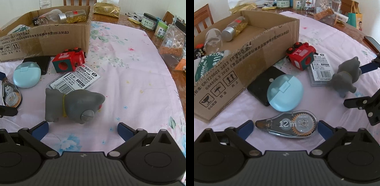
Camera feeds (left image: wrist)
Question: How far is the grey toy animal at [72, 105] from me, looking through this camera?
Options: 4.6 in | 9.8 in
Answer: 4.6 in

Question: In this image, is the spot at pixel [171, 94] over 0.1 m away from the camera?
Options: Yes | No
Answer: Yes

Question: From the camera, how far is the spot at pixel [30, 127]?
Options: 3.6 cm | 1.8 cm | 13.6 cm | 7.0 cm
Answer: 13.6 cm

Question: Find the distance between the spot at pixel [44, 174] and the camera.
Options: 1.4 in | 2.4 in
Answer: 1.4 in

